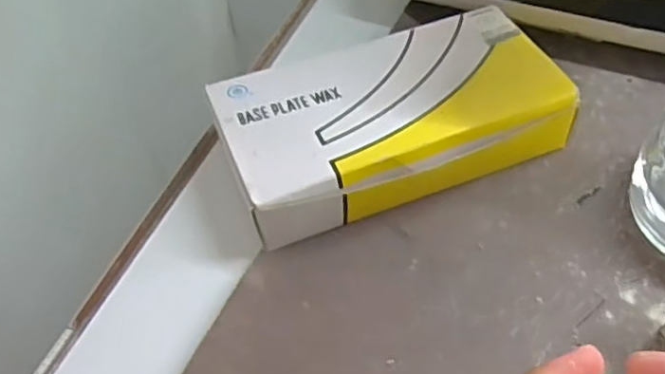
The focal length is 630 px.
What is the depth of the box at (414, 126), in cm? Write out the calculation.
Opposite edges: (234, 169), (551, 58)
Actual size ≈ 15.5 cm
Size in pixels = √((551 - 234)² + (169 - 58)²) = 336 px
Depth = focal length · actual size / size in pixels = 630 · 15.5 / 336 = 29.1 cm
